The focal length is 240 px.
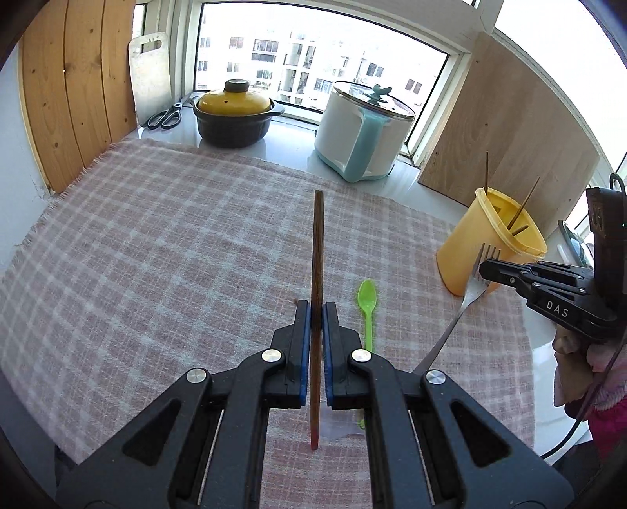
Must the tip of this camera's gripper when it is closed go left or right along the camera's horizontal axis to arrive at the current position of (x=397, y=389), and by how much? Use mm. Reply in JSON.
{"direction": "right", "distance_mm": 26}

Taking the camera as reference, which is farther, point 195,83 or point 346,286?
point 195,83

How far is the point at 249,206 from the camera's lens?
33.6cm

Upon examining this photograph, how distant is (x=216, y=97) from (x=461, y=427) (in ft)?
1.67

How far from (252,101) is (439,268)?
435mm

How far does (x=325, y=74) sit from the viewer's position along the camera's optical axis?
0.49m

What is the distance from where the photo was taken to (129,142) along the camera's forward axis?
1.218 ft

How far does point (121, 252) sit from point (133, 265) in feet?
0.11

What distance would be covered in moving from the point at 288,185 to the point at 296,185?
0.042 feet

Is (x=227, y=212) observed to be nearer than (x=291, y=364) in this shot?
No

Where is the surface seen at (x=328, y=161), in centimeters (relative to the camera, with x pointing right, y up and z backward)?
(2.7, 16.3, -43.9)

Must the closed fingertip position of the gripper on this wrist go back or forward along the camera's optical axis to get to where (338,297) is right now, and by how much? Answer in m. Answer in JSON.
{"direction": "forward", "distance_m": 0.150}

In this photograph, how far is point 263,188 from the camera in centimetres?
36.6

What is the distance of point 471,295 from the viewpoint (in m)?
0.20

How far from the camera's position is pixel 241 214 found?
32.3 centimetres

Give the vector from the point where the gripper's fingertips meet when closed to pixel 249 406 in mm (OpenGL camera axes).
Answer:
(-18, -10, 75)

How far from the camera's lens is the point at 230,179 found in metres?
0.36

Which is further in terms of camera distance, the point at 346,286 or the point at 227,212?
the point at 227,212

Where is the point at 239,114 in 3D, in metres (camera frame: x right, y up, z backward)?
(-0.132, 0.235, -0.367)

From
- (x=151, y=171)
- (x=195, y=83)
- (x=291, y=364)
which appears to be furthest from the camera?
(x=195, y=83)

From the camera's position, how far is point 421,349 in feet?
0.85

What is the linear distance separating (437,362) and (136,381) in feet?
1.12

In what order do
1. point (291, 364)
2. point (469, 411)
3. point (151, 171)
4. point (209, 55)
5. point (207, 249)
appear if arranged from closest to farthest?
point (469, 411), point (291, 364), point (207, 249), point (151, 171), point (209, 55)

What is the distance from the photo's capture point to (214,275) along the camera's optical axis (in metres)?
0.26

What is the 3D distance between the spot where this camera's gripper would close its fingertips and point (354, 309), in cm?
15.7

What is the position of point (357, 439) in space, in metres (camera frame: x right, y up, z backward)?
(0.043, -0.192, -0.181)

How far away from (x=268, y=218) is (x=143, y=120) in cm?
44.9
